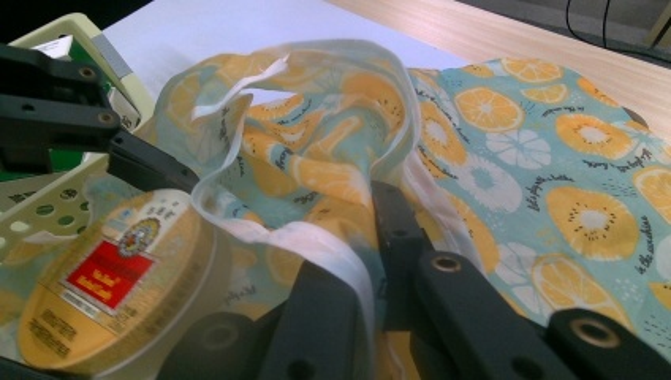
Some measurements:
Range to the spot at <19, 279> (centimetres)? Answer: 20.8 centimetres
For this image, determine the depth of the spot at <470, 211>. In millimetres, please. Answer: 207 millimetres
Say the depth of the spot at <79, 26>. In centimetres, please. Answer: 29.4 centimetres
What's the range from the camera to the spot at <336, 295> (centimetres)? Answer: 6.4 centimetres
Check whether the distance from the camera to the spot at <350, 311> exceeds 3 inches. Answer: No
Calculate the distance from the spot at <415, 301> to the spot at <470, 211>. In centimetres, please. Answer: 14.7 centimetres
